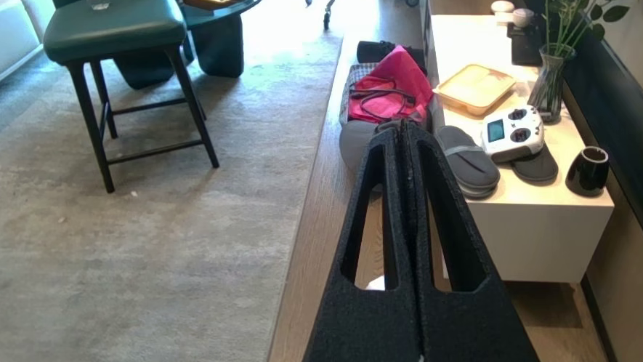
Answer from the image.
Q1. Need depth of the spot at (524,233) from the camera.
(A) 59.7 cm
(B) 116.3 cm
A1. B

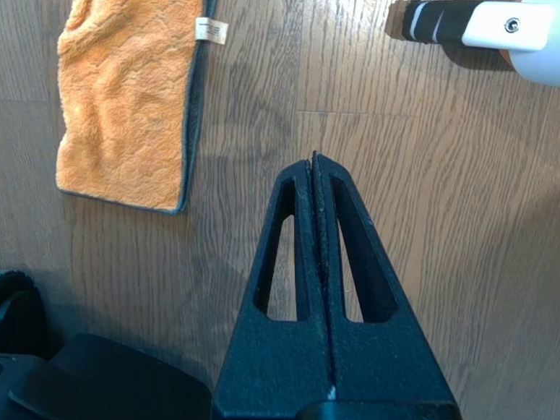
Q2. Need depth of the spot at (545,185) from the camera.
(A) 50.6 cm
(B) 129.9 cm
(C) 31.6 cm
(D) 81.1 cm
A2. A

